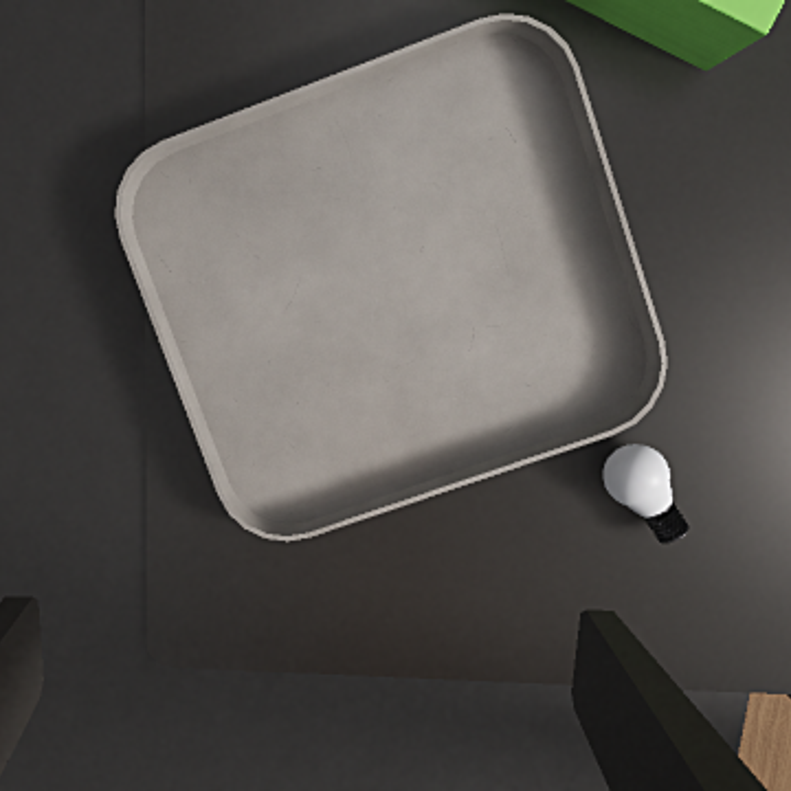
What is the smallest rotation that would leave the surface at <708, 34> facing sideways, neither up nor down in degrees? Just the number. 0
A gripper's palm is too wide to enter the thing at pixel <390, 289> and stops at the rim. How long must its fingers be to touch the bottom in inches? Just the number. 0.9
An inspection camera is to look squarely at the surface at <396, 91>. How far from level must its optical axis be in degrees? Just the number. 90
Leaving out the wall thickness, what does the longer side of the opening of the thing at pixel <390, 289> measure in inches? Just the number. 8.9
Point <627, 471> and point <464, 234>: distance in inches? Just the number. 5.6
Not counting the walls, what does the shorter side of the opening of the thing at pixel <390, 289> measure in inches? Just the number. 7.9
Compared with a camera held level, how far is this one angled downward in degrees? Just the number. 82
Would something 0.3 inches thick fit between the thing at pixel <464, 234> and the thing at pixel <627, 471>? Yes.
